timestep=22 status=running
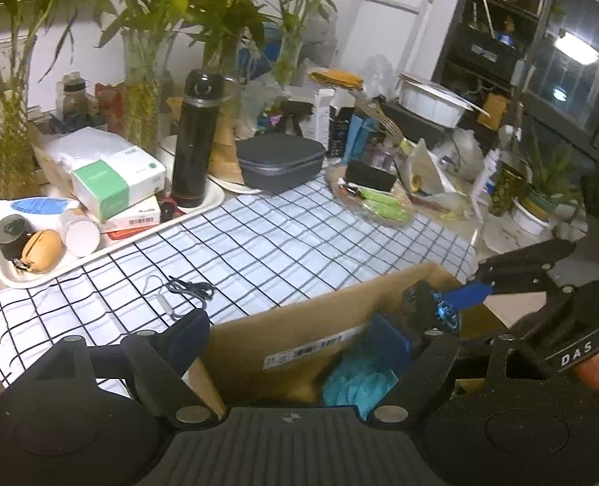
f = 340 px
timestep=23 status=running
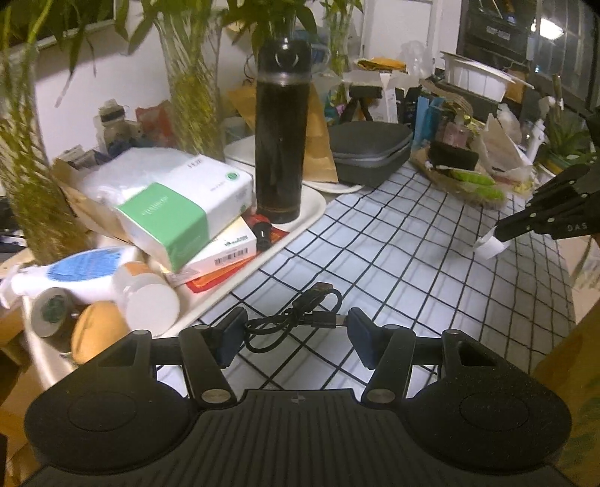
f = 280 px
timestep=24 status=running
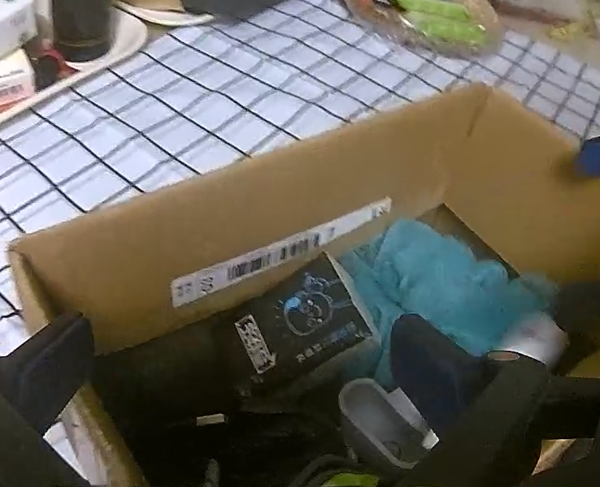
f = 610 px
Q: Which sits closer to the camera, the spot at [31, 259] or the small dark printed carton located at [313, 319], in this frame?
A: spot at [31, 259]
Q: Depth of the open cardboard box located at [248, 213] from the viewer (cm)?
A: 25.7
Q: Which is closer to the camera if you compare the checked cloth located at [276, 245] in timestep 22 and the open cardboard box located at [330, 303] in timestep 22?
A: open cardboard box
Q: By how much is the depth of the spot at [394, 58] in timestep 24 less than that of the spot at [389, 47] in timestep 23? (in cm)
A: 34.6
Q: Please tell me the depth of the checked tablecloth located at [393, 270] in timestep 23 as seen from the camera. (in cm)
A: 32.4
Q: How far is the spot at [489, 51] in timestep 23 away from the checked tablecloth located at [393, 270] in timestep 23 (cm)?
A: 128.8
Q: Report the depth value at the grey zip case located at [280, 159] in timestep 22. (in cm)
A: 64.4
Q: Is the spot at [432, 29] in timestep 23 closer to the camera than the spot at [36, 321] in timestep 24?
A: Nope.
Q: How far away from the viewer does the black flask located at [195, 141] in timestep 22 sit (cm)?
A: 50.7
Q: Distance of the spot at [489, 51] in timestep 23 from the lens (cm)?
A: 79.1
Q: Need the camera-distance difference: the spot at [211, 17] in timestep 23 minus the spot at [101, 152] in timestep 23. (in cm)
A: -31.5
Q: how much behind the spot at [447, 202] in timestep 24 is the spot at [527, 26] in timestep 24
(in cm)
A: 40.9
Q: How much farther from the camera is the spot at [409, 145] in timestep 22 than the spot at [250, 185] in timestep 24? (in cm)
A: 60.4
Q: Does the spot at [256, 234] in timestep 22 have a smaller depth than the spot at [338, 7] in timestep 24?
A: Yep.
